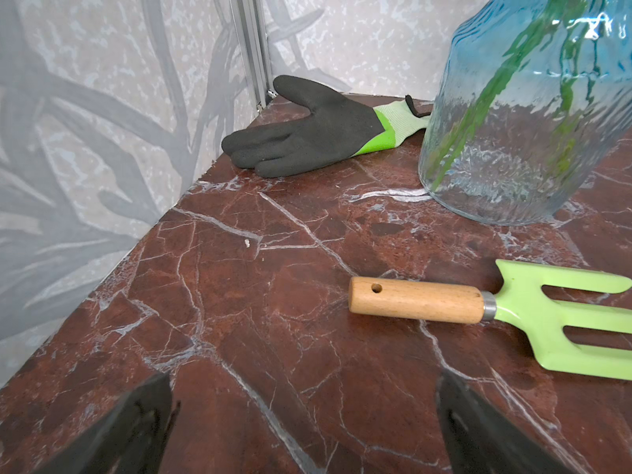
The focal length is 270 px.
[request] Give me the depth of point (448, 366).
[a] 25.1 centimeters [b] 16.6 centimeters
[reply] [b]
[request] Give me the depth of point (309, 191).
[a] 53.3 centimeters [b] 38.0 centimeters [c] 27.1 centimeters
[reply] [c]
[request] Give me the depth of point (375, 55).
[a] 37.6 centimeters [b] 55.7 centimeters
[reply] [a]
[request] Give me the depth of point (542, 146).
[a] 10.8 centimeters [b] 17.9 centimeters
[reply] [b]
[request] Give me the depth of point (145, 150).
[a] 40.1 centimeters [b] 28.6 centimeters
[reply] [b]
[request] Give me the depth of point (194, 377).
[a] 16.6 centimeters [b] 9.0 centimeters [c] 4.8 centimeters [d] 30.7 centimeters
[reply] [a]
